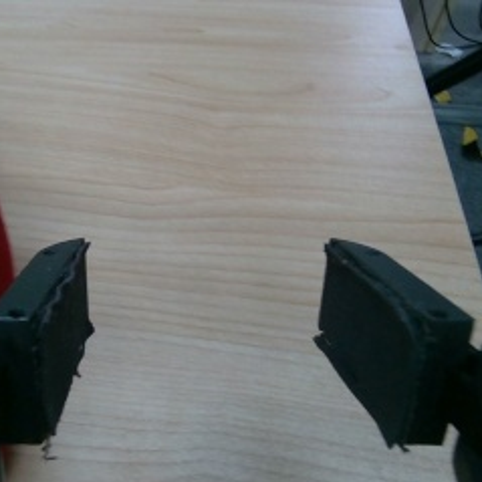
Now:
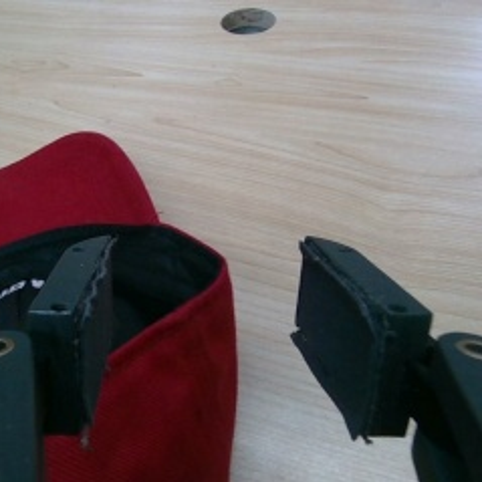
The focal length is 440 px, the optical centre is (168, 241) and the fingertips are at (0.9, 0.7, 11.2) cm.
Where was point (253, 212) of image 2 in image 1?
[76, 143]
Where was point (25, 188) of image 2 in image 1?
out of view
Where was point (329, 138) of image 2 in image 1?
[163, 68]
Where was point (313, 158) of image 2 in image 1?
[145, 87]
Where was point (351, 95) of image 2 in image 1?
[188, 30]
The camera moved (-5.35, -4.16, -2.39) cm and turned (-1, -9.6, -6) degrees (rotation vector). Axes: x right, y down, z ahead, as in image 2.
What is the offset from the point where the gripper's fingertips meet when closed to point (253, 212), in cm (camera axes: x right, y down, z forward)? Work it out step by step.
Match in image 1: (76, 143)
Lens distortion: small
With the camera's turn undone = (76, 143) rotated by (1, 9.6, 6) degrees = (162, 132)
Parallax in x = 162 − 253 = -91 px
Pixels from centre = 162 − 168 = -6 px
Depth = (focal length × move right − pixels from centre × move ahead) / parallax = (440 × (-5.35) − (-6) × (-2.39)) / (-91) = (-2354 − 14.34) / (-91) = -2368.34 / (-91) = 26.0 cm
Right of the camera = (x − centre x) × depth / focal length = (253 − 168) × 26.0 / 440 = 5.0 cm
Down from the camera = (y − centre y) × depth / focal length = (212 − 241) × 26.0 / 440 = -1.7 cm
Offset = (right, down, depth) − fingertips = (5.0, -1.7, 26.0) − (0.9, 0.7, 11.2) = (4.1, -2.4, 14.8) cm
Is that point where the fingertips would close? no
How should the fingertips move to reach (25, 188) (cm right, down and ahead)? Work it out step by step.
Match in image 1: out of view, so can't triangulate
Depth by eye ≈ 27.6 cm
Right of the camera = (x − centre x) × depth / focal length = (25 − 168) × 27.6 / 440 = -9.0 cm
Down from the camera = (y − centre y) × depth / focal length = (188 − 241) × 27.6 / 440 = -3.3 cm
Offset = (right, down, depth) − fingertips = (-9.0, -3.3, 27.6) − (0.9, 0.7, 11.2) = (-9.9, -4.0, 16.4) cm
Is that point where the fingertips would close? no
